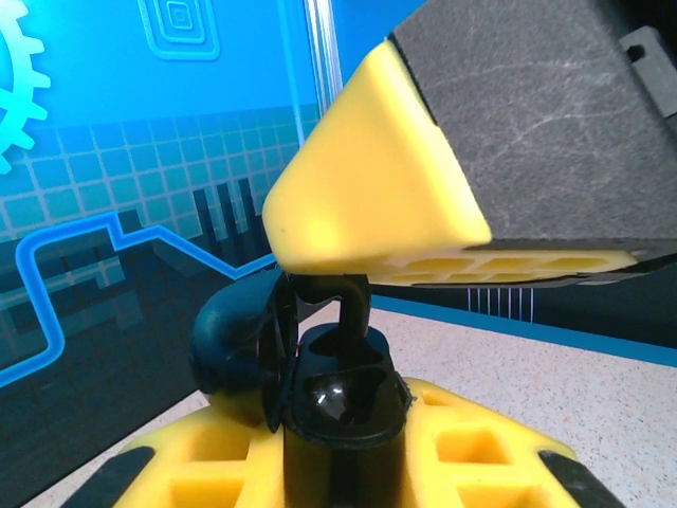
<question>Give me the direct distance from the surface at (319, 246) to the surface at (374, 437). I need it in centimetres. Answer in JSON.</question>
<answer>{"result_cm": 3.1}</answer>
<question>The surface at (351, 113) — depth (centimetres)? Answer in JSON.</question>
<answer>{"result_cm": 6.3}</answer>
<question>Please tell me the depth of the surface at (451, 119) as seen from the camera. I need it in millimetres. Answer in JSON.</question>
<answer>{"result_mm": 58}</answer>
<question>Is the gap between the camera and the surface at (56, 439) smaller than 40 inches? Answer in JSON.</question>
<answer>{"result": true}</answer>
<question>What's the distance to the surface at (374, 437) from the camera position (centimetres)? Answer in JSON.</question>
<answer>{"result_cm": 6.0}</answer>
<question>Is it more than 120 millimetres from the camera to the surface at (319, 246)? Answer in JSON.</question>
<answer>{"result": false}</answer>
